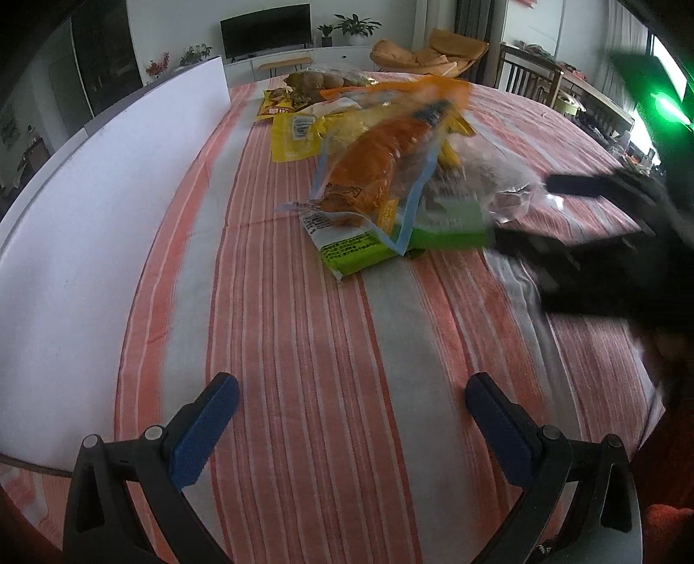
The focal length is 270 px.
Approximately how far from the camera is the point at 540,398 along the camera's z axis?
0.105m

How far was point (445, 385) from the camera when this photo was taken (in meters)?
0.113

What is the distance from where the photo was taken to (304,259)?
0.152 m

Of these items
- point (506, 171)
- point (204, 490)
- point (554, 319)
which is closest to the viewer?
point (204, 490)

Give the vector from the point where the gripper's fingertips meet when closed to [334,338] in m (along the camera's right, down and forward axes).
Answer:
(-0.008, -0.016, -0.004)

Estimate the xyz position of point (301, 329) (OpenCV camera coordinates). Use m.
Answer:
(-0.024, 0.015, 0.129)

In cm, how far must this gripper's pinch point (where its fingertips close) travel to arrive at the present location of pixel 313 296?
4.1

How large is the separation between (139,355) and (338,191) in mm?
150

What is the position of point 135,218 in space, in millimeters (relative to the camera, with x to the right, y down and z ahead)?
(-156, -58, 140)

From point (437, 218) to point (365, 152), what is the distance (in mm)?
59

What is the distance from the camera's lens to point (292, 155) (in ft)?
0.554

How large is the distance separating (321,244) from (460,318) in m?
0.082

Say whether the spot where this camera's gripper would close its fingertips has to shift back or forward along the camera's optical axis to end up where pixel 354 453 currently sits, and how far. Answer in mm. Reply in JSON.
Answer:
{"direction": "back", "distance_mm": 32}

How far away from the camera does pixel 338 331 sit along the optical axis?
0.420ft

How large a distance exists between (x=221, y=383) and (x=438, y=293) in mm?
114

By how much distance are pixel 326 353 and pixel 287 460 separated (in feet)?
0.173

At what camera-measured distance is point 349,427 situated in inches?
4.11

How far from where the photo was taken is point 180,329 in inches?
5.03

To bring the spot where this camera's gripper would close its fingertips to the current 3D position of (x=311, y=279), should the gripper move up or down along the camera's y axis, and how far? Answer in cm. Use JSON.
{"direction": "up", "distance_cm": 4.5}

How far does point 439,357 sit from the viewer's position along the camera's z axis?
0.394 ft

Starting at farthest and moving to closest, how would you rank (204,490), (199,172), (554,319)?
(199,172) > (554,319) > (204,490)

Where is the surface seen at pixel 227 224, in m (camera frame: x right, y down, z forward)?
(-0.088, -0.052, 0.171)

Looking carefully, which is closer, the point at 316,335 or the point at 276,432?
the point at 276,432

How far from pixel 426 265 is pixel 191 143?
27.3 cm

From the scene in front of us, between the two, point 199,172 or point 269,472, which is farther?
point 199,172

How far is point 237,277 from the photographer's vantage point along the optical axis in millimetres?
145

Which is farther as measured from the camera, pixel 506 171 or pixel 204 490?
pixel 506 171
